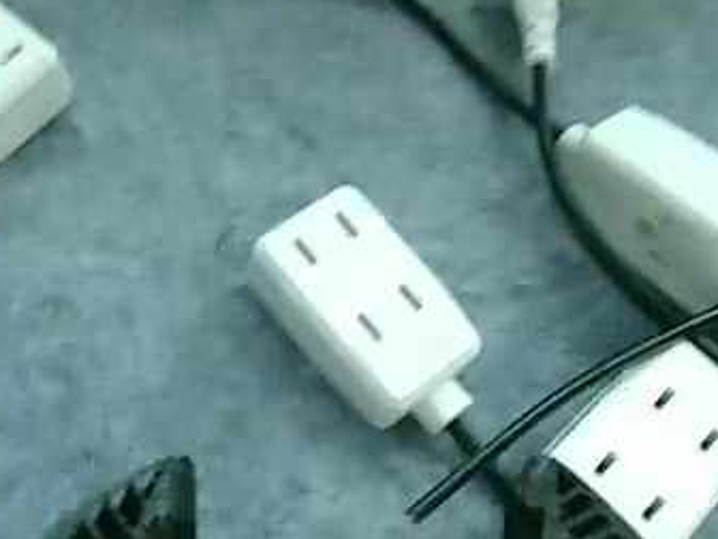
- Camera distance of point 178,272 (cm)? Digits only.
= 22.4
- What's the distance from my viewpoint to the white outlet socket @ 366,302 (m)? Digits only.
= 0.207
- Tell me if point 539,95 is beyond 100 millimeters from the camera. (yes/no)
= Yes.
